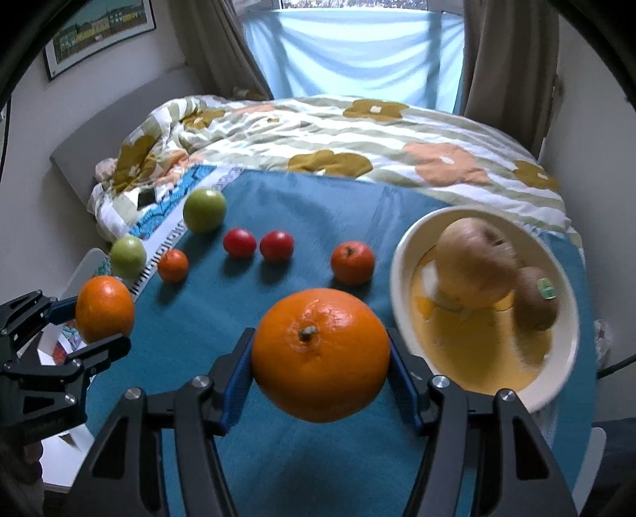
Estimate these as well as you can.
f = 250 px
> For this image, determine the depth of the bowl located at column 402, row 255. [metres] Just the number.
0.184
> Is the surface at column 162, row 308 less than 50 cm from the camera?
Yes.
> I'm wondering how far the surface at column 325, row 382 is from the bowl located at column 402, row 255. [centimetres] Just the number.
13.4
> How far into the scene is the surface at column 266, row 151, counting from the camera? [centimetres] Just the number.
77.3
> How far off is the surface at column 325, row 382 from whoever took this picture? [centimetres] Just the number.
7.7
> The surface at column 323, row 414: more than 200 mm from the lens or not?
No.
